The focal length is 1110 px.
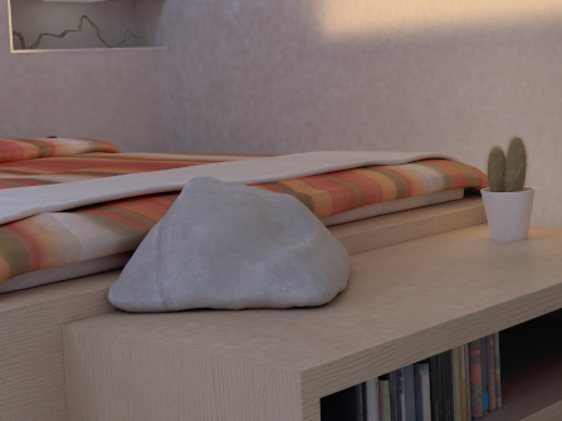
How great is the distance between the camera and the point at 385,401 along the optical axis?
6.83 ft

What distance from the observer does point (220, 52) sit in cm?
601

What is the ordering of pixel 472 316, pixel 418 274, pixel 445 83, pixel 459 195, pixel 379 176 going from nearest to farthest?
pixel 472 316, pixel 418 274, pixel 379 176, pixel 459 195, pixel 445 83

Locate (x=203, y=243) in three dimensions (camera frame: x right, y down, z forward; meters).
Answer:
(-0.16, 0.07, 2.33)

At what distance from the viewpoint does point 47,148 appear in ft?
14.6

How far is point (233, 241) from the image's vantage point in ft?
7.69

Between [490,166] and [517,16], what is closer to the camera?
[490,166]

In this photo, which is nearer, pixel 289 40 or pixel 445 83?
pixel 445 83

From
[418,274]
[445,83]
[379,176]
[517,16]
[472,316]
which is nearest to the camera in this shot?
[472,316]

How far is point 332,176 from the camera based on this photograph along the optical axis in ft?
10.1

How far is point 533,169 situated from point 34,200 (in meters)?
2.74

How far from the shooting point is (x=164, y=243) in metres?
2.38

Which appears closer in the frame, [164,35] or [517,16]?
[517,16]

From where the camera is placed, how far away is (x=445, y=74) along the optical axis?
197 inches

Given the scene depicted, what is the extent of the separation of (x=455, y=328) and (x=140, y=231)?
75 cm

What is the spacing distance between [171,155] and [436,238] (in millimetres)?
1369

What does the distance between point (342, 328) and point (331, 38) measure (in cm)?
356

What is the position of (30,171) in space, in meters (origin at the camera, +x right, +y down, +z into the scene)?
(-0.84, -0.13, 3.78)

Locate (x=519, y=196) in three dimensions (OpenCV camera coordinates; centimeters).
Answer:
(63, -4, 291)

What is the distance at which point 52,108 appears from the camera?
577 centimetres

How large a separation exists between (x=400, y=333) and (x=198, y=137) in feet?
14.2

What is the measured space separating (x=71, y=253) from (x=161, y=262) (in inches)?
7.5

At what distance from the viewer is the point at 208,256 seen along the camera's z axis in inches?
90.6
